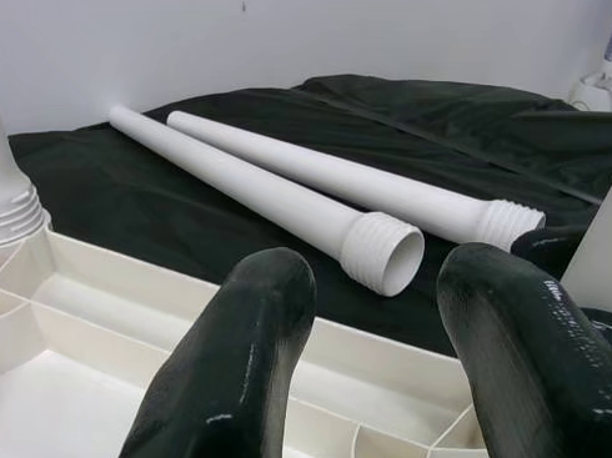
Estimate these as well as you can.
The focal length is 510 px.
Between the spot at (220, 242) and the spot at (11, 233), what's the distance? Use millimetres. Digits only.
159
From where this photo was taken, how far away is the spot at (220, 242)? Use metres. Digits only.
0.433
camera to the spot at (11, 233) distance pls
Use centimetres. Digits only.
31.5
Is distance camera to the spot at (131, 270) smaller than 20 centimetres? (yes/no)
no
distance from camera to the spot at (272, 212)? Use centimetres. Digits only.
42.7
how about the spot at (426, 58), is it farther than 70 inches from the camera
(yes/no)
no
